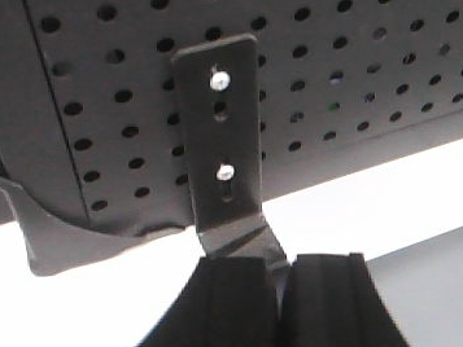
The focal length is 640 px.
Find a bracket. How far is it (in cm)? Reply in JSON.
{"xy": [214, 74], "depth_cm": 21.6}
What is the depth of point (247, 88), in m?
0.227
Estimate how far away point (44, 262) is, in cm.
24.8
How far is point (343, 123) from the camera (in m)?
0.265
